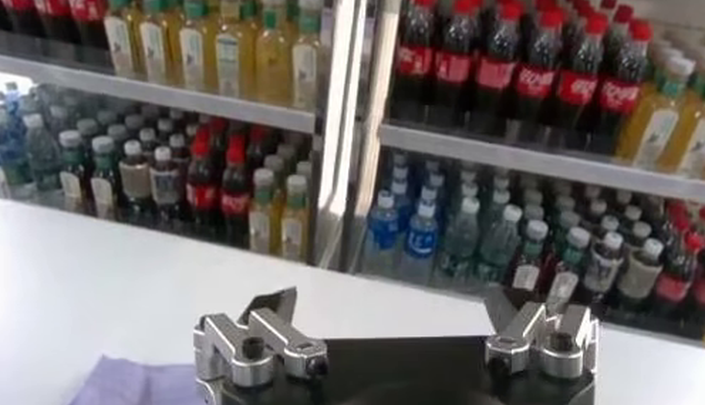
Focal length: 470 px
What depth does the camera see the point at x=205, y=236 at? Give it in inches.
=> 41.4 inches.
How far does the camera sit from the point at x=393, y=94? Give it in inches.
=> 32.7 inches.
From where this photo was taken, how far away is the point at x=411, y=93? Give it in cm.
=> 82.5 centimeters.
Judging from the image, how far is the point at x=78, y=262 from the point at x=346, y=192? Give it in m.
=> 0.529 meters.
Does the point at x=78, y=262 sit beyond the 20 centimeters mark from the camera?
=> Yes.
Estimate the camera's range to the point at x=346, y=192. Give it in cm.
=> 83.9 centimeters.
